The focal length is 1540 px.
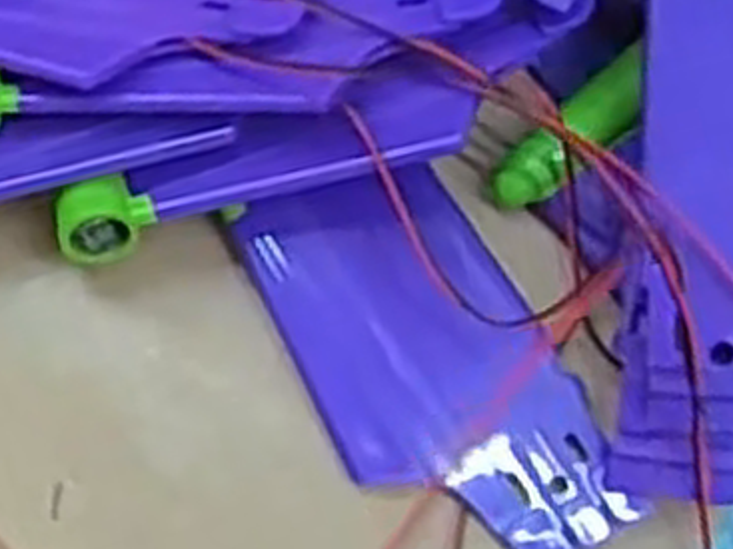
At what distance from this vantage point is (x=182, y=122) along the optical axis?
23.9 centimetres

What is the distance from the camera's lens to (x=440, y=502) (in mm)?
248

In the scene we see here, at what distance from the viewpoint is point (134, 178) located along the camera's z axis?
0.790ft

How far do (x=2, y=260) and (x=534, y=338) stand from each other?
0.089 meters

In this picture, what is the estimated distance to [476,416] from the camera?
25.2 cm

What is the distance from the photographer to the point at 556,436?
9.83 inches

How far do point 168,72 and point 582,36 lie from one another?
7.2cm

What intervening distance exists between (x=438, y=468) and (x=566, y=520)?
0.070 ft

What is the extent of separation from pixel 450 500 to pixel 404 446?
1.1 cm

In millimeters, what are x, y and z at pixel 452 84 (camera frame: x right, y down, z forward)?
(13, -30, 243)

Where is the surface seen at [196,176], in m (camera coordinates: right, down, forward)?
(-0.027, -0.015, 0.242)

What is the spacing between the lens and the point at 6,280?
25.6 cm

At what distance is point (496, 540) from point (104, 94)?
0.305 ft

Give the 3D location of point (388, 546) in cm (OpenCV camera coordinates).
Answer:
(0.3, 4.3, 24.6)

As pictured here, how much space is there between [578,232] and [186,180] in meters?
0.065

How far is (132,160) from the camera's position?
24.0 cm

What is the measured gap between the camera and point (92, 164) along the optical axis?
0.239 metres

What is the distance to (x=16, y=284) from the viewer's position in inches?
10.07
